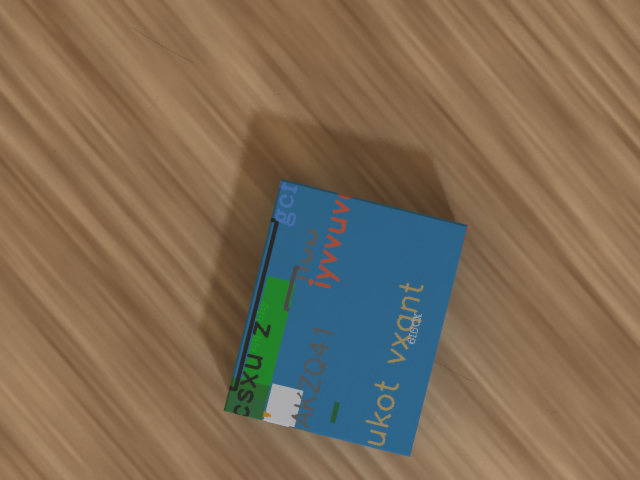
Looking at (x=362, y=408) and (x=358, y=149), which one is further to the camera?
(x=358, y=149)

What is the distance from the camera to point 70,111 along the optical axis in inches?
13.19

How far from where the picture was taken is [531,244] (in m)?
0.336

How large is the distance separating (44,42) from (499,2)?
178 millimetres

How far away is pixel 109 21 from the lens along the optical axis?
335 mm

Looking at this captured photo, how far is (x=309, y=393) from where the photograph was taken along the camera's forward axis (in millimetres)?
310

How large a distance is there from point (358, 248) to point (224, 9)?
0.357ft

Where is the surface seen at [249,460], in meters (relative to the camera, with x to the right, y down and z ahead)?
(-0.028, 0.086, 0.337)

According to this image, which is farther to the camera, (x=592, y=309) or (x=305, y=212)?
(x=592, y=309)

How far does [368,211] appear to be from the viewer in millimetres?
309

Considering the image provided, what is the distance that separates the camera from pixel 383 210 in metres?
0.309

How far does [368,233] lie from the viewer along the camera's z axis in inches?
12.18

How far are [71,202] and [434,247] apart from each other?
0.142m

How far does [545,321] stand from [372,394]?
0.255 ft

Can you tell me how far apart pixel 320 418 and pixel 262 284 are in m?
0.053

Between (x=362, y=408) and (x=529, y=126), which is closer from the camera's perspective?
(x=362, y=408)

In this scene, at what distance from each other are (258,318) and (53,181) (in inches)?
3.93

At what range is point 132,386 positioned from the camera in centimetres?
33.6

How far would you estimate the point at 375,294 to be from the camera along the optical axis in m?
0.310

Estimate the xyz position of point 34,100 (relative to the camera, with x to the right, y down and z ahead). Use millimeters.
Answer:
(-111, -54, 335)

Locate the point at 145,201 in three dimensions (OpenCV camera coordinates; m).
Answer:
(-0.068, -0.015, 0.335)
